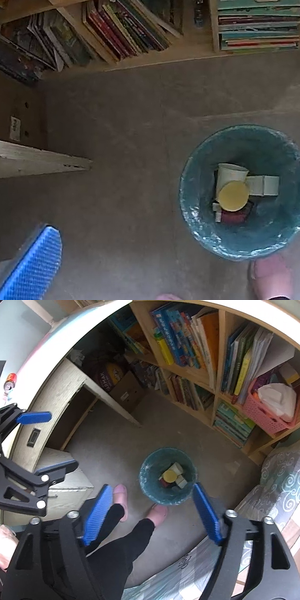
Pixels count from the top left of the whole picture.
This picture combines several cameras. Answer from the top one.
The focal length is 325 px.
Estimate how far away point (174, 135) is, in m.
0.87
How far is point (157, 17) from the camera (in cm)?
77.0
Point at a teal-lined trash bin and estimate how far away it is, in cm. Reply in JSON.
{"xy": [195, 201], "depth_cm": 60.4}
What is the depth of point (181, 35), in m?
0.88
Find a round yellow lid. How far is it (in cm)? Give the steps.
Position in the image: (234, 196)
Endpoints: (218, 203), (248, 188)
Size in the image = sqrt((248 - 218)**2 + (203 - 188)**2) = 34 px
Real size ~ 7.8 cm
Depth = focal length * real size / size in the image = 325 * 7.8 / 34 = 74.6 cm
